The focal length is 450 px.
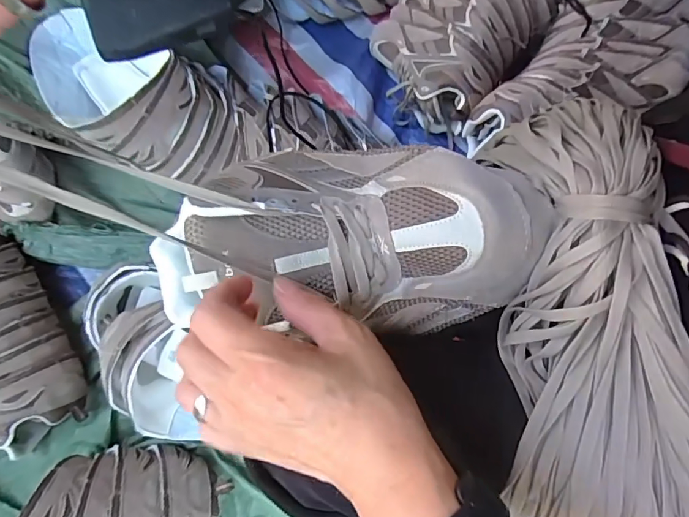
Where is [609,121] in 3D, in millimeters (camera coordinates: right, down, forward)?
(182, -94, 301)

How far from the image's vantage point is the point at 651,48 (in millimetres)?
691

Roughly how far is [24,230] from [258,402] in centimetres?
75.3

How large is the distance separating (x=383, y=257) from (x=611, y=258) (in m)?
0.137

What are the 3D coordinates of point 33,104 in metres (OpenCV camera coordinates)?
(-0.450, -0.223, 0.669)

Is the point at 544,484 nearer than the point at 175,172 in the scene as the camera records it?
Yes

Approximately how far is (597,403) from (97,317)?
2.211ft

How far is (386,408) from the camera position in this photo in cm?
19.9

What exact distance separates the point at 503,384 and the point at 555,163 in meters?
0.170

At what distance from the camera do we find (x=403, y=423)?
198 millimetres

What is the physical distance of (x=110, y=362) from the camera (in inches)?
25.36

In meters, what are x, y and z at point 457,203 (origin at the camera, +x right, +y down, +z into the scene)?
(0.071, -0.034, 0.276)

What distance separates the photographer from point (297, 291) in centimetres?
24.5

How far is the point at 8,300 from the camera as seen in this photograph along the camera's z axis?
69.2 cm

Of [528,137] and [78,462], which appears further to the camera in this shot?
[78,462]

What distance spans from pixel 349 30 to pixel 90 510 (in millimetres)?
919

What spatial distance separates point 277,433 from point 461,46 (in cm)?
69.8

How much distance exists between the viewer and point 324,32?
0.925 metres

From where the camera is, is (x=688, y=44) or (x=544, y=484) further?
(x=688, y=44)

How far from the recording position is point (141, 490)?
2.034ft

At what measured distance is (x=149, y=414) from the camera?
2.165 ft

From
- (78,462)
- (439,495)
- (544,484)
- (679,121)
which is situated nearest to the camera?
(439,495)

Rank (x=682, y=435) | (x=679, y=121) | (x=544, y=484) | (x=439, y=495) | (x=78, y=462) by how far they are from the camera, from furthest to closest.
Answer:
1. (x=78, y=462)
2. (x=679, y=121)
3. (x=544, y=484)
4. (x=682, y=435)
5. (x=439, y=495)
